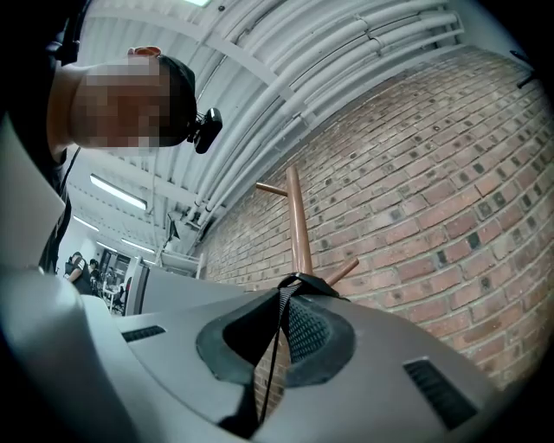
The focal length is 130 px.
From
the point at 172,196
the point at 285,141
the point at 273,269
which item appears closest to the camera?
the point at 273,269

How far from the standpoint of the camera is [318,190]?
638 millimetres

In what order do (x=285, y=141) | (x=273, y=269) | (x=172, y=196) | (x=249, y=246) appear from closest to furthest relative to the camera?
(x=273, y=269), (x=249, y=246), (x=285, y=141), (x=172, y=196)

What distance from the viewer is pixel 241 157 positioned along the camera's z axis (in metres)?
1.088

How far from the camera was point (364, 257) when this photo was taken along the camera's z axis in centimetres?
37.1

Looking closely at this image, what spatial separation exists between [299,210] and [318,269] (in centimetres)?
33.0

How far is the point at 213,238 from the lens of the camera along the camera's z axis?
1.852 m

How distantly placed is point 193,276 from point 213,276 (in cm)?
85.5

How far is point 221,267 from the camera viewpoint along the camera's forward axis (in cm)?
121.7

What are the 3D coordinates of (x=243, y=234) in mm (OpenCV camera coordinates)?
(-294, 108, 1089)

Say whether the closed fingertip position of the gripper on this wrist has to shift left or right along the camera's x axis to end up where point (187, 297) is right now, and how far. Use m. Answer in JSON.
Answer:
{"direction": "left", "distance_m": 0.390}

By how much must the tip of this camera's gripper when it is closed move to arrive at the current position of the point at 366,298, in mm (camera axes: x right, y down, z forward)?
(273, 179, 210)

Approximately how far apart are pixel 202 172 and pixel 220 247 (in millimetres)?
1077

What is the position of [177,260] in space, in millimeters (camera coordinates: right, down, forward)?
(-1375, 531, 1497)

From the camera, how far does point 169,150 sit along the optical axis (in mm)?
1247

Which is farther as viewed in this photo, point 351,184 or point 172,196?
point 172,196

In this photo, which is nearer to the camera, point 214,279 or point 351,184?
point 351,184

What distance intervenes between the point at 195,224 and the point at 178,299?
6.246 feet

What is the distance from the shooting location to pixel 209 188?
138.1 centimetres

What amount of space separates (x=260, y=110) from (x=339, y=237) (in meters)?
0.996

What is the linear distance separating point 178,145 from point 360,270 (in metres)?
2.032

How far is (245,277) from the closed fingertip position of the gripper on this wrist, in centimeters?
81.9

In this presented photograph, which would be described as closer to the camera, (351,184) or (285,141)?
(351,184)

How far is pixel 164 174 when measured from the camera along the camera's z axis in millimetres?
1526

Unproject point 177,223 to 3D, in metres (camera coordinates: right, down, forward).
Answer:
(-1.817, 0.041, 2.006)

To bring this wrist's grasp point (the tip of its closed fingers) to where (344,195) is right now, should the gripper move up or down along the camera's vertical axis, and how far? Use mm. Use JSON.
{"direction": "up", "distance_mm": 165}

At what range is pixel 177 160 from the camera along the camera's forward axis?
140.2cm
